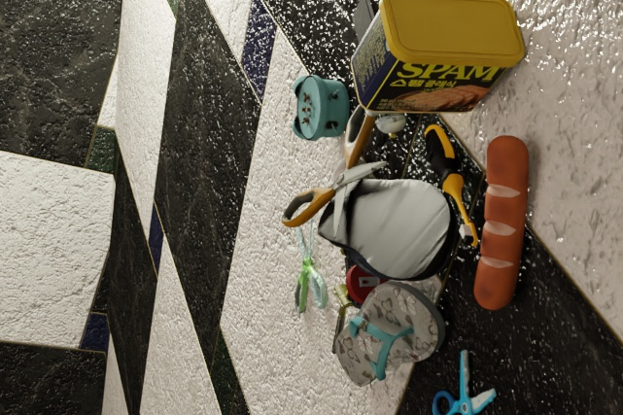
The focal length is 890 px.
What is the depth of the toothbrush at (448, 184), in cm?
89.7
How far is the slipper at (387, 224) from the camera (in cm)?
98.9
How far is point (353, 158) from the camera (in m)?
1.070
